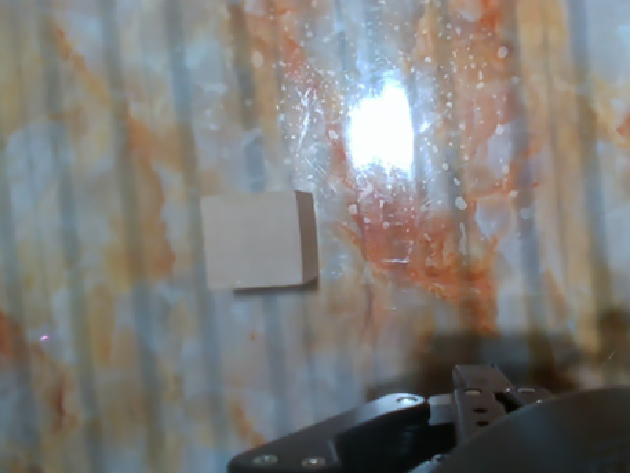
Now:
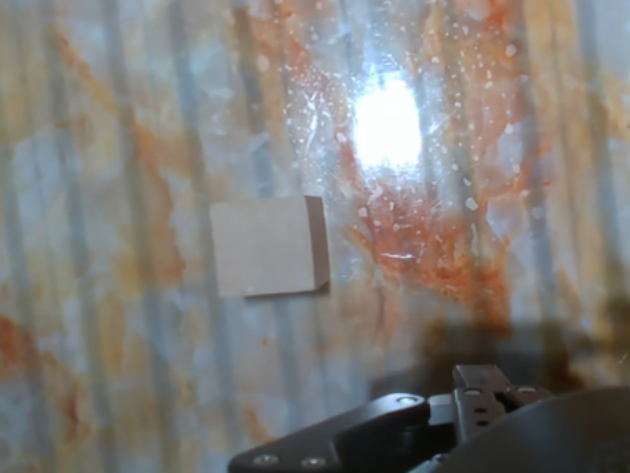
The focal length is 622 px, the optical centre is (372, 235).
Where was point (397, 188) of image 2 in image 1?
[388, 186]
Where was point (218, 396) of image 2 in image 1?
[205, 390]
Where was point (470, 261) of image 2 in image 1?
[458, 260]
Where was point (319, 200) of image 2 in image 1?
[309, 196]
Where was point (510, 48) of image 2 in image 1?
[502, 50]
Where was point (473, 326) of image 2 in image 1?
[460, 324]
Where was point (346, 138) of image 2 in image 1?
[338, 135]
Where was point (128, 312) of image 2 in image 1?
[117, 304]
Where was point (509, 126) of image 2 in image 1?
[499, 126]
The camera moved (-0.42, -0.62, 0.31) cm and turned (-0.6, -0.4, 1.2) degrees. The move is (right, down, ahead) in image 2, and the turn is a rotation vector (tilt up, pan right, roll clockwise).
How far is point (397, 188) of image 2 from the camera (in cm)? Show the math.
In image 1: (388, 186)
Lens distortion: small
Corrected for the turn = (388, 186) rotated by (0.6, 0.4, -1.2) degrees = (391, 179)
Parallax in y = 179 - 188 = -9 px, too small to triangulate
Estimated depth ≈ 42.4 cm
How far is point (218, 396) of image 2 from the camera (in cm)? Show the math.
In image 1: (205, 390)
Lens distortion: small
Corrected for the turn = (205, 390) rotated by (0.6, 0.4, -1.2) degrees = (213, 386)
Parallax in y = 386 - 396 = -10 px
Pixels from centre = 386 - 235 = 151 px
Depth = (focal length * move down - pixels from centre * move ahead) / parallax = (622 * (-0.62) - 151 * 0.31) / (-10) = (-385.64 - 46.81) / (-10) = -432.45 / (-10) = 43.2 cm
